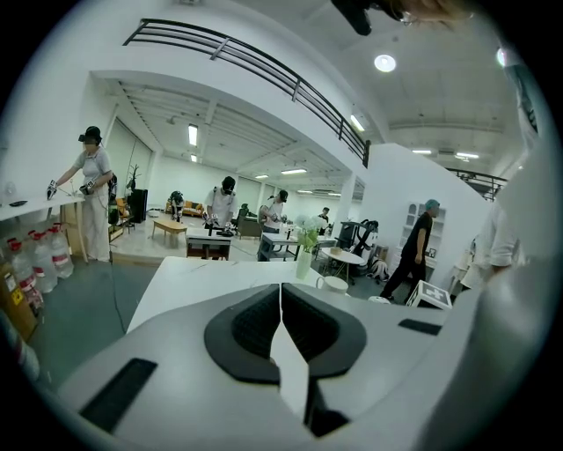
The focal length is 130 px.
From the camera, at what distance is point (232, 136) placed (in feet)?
9.64

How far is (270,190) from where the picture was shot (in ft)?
18.20

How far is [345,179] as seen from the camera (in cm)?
326.2

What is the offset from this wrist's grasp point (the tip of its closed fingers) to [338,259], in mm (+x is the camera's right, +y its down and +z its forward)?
(584, 332, 1122)

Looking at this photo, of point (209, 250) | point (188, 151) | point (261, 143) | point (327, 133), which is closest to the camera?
point (209, 250)

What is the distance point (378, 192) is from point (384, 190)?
0.18 m

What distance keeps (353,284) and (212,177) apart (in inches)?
231.97

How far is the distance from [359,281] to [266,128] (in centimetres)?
358.3

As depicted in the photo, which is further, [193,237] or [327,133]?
[327,133]

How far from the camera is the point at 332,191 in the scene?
493.2cm

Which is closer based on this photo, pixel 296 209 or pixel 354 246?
pixel 354 246

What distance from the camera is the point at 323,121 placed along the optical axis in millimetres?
2432

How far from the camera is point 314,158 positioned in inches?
137.04

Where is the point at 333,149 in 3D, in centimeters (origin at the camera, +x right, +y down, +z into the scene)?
(115.9, -151.4, 248.8)

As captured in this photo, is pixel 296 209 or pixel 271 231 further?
pixel 296 209

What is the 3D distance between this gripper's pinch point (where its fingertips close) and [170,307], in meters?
0.35

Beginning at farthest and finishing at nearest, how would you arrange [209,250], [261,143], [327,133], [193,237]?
[261,143]
[327,133]
[209,250]
[193,237]

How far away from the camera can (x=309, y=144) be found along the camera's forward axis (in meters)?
2.39

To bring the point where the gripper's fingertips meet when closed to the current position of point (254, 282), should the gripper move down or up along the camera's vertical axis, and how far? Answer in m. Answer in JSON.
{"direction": "down", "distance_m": 0.175}

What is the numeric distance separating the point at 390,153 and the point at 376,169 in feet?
2.09

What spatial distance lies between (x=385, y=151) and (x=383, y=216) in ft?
6.53

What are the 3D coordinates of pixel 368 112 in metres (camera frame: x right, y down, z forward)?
(3.075, -3.749, 3.280)

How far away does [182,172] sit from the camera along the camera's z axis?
439.7 centimetres

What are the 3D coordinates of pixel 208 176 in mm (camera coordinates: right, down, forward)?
(-2938, -1836, 4971)

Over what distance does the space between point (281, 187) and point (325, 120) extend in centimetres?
335.3

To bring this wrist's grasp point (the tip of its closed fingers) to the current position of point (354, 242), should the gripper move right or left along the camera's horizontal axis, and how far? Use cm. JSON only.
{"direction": "right", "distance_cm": 153.3}

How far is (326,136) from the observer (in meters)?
2.31
